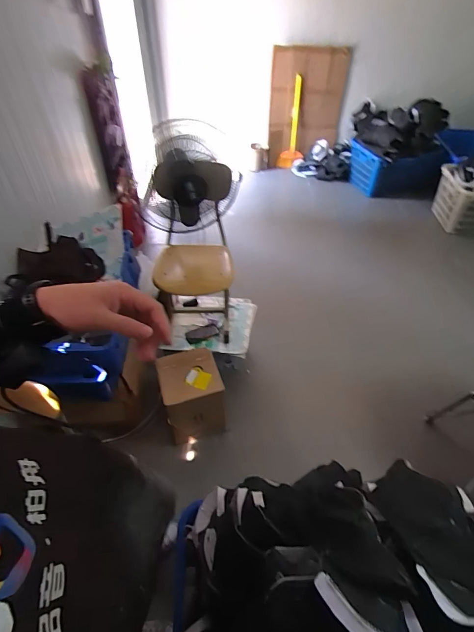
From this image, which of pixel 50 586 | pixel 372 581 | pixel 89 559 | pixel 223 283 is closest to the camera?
pixel 50 586

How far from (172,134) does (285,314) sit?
134.4 cm

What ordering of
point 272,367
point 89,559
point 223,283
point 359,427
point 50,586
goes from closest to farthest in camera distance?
point 50,586 < point 89,559 < point 223,283 < point 359,427 < point 272,367

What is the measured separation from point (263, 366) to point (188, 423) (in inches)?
28.66

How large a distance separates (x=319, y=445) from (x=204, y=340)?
2.887 ft

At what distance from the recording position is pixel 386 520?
2.246 feet

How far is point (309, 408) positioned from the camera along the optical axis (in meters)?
2.102

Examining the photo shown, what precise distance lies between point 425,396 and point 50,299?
6.431ft

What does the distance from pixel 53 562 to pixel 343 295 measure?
2223mm

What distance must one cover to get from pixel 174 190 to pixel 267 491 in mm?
1142

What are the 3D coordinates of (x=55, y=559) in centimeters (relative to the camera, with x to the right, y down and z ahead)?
(-19.5, 26.3, 38.5)

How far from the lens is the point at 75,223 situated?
1.647 m

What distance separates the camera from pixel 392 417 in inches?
75.56

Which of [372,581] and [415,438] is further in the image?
[415,438]

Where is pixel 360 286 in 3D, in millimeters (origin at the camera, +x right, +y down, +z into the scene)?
(830, -197, 2390)

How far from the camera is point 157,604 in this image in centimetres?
124.4

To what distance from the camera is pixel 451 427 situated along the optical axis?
5.593ft

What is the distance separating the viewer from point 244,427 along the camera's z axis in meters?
2.066

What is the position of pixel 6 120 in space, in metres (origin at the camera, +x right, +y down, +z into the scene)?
(-0.915, -0.772, 1.497)

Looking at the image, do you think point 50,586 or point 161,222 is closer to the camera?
point 50,586

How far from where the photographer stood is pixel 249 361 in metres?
2.126

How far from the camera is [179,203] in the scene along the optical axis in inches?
58.87
